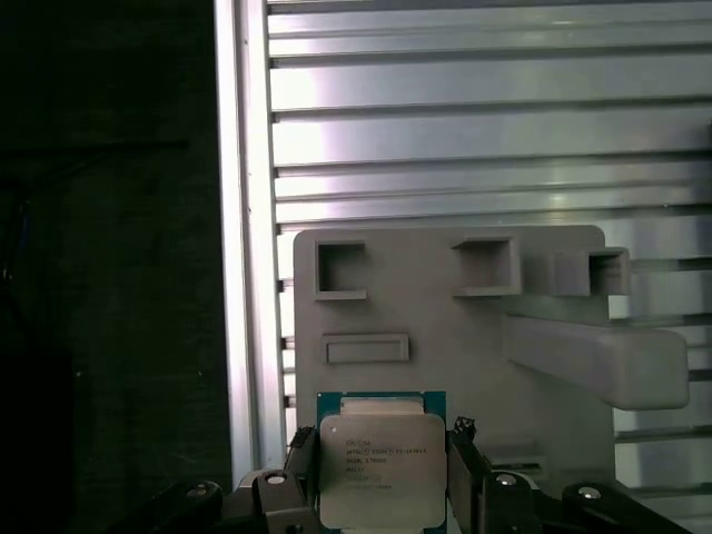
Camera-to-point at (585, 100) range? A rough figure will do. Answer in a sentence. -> The z-distance from the camera to the point at (585, 100) is 32 centimeters.
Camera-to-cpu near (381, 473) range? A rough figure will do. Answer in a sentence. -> The z-distance from the camera to the cpu near (381, 473) is 15 centimeters.
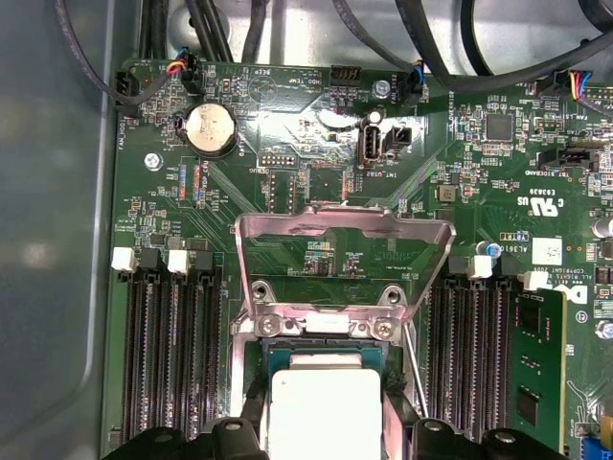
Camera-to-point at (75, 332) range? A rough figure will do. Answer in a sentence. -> The z-distance from the camera to the point at (75, 332) is 14 centimeters.
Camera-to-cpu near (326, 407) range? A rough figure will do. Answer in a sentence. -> The z-distance from the camera to the cpu near (326, 407) is 14 centimeters.
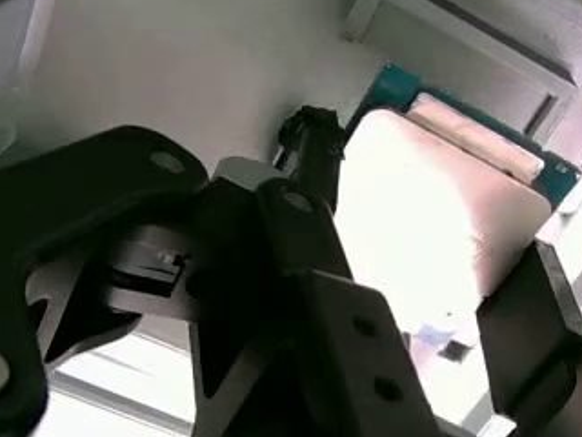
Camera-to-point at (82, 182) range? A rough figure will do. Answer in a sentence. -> The z-distance from the camera to the point at (82, 182) is 10 centimeters.
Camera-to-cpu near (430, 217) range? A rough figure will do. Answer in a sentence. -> The z-distance from the camera to the cpu near (430, 217) is 14 centimeters.
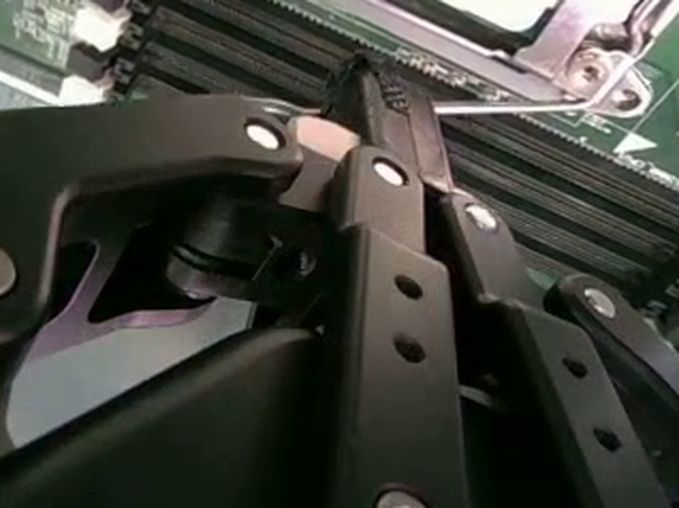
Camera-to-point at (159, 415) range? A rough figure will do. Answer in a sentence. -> The z-distance from the camera to the point at (159, 415) is 7 centimeters.
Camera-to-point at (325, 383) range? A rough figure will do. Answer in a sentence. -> The z-distance from the camera to the point at (325, 383) is 8 centimeters.
